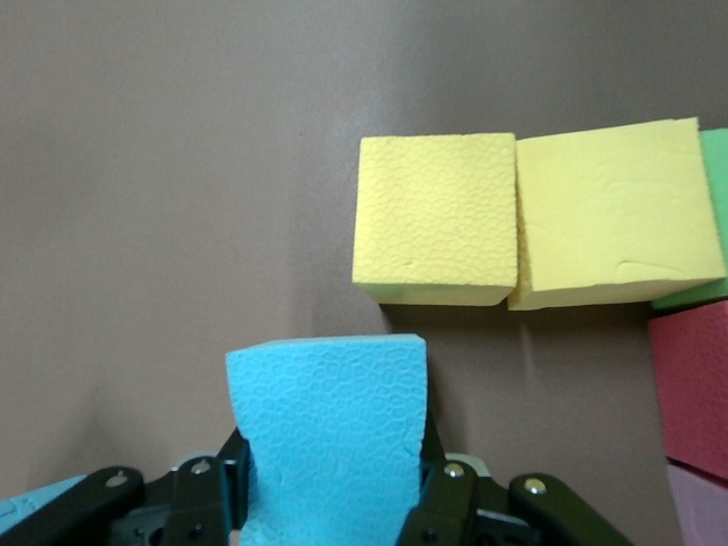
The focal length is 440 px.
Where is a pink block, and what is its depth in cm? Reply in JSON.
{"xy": [688, 340], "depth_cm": 16.7}
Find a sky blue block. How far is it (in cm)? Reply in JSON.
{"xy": [330, 410], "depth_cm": 12.7}
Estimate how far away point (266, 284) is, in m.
0.236
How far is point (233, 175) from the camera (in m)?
0.252
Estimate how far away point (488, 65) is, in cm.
23.9
